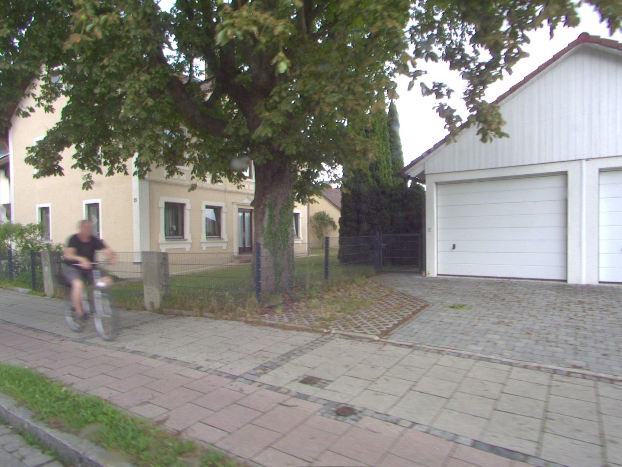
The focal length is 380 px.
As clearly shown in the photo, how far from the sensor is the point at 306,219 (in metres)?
23.0

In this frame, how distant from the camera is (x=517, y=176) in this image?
8303 millimetres

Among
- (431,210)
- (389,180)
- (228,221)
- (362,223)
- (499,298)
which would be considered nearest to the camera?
(499,298)

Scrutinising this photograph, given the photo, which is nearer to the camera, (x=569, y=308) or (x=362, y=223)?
(x=569, y=308)

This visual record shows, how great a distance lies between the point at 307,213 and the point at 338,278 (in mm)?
14276

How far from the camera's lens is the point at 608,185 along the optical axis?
7.47 meters

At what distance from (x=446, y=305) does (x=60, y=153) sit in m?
8.20

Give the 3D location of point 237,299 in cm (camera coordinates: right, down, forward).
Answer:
(-132, 114, 692)

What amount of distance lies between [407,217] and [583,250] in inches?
241

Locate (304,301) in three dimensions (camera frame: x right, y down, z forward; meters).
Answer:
(-0.12, 1.23, 7.12)

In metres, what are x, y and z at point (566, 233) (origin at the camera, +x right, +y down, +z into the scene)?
(5.46, -0.01, 7.85)

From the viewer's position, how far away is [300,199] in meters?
8.65

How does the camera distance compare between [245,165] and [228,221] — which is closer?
[245,165]

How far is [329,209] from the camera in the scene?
29455 mm

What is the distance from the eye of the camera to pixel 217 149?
275 inches

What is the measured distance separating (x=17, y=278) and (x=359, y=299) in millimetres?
10567

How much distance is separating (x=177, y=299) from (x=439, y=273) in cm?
615

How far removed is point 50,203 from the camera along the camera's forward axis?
676 inches

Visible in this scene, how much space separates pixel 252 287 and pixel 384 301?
2.81 meters

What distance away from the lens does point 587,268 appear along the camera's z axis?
7.52 meters

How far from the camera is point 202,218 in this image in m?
16.3

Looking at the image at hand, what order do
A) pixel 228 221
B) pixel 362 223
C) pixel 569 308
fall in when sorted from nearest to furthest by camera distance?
pixel 569 308 → pixel 362 223 → pixel 228 221

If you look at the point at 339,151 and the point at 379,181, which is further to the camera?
the point at 379,181
